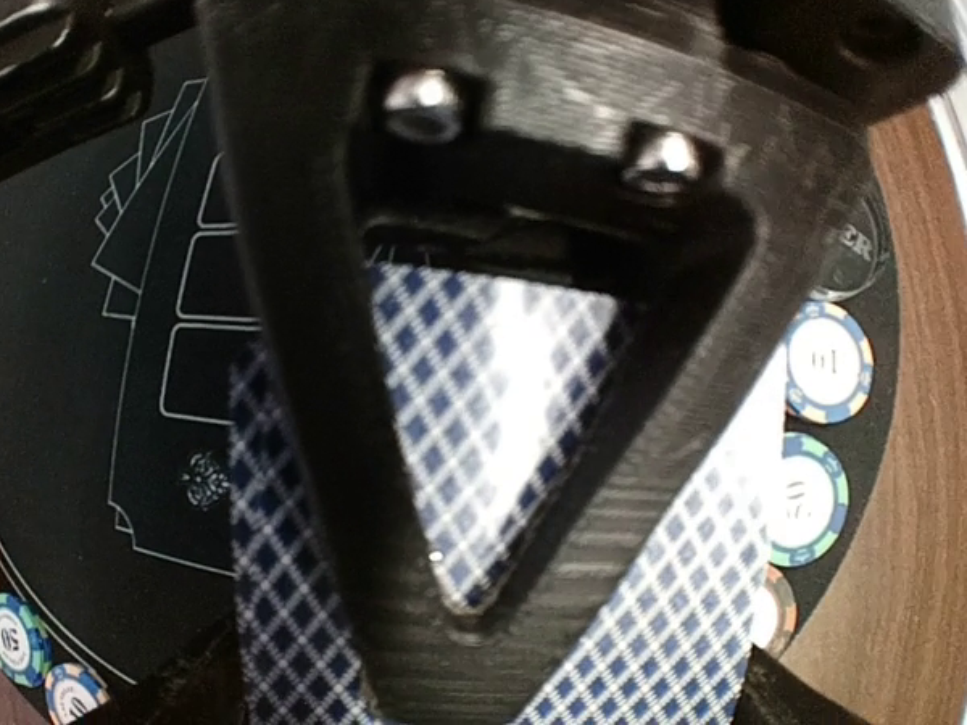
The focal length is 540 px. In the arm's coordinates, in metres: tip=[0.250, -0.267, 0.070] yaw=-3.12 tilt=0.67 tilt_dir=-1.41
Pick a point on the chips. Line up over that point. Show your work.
Chips: pixel (822, 363)
Going straight down, the gripper lands at: (471, 635)
Offset right in the picture ≈ 0.107 m
Offset up in the picture ≈ 0.063 m
Picture right, in the arm's axes = (cos(yaw), sin(yaw)) = (cos(-3.12), sin(-3.12)) = (-1.000, -0.022)
Picture up, in the arm's axes = (-sin(yaw), cos(yaw)) = (0.022, -1.000)
Move = offset right · picture right + offset up · picture up = 0.107 · (-1.000, -0.022) + 0.063 · (0.022, -1.000) = (-0.106, -0.065) m
Target = tip + move = (0.250, -0.267) + (-0.106, -0.065) = (0.144, -0.332) m
Length of the move = √((-0.106)² + (-0.065)²) = 0.124 m
Lined up before moving (within 0.02 m)? 0.124 ≥ 0.02, so no
